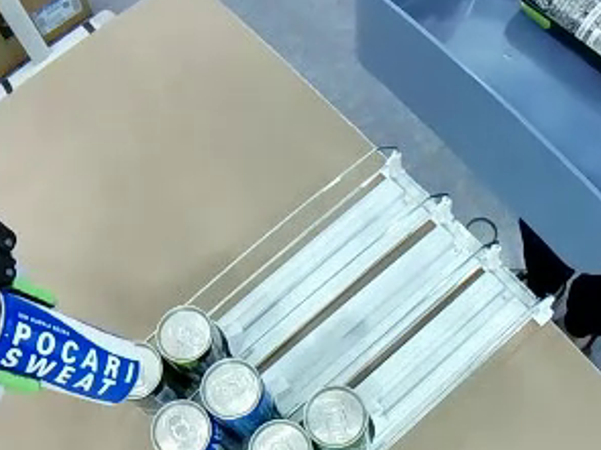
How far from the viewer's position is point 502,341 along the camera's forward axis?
71.6 centimetres

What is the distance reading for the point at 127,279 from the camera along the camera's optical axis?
31.60 inches

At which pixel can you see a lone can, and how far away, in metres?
(593, 21), 0.502 metres

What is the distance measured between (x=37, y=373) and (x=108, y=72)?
0.577 metres

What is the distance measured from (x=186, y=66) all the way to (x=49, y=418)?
461 mm

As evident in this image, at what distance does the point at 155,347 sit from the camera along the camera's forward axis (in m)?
0.634

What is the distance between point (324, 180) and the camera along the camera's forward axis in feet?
2.707

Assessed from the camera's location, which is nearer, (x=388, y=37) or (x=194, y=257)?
(x=388, y=37)

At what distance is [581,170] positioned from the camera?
0.523 metres

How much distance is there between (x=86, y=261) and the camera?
81.9cm

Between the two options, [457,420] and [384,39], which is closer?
[384,39]

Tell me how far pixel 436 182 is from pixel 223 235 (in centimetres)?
111.8

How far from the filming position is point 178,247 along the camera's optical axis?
0.812 metres

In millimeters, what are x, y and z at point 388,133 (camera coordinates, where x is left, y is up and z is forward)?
(-225, 242, 1902)

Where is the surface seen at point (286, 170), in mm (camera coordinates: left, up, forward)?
(17, 63, 837)

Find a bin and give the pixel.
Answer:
(553, 163)

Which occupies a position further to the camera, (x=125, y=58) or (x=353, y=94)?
(x=353, y=94)

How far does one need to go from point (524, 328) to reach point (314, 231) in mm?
247

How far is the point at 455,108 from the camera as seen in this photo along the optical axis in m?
0.498
